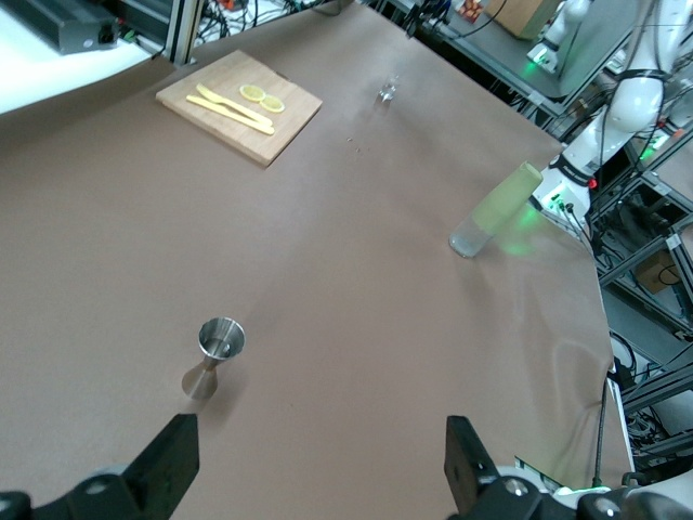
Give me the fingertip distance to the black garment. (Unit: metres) Not in this picture.
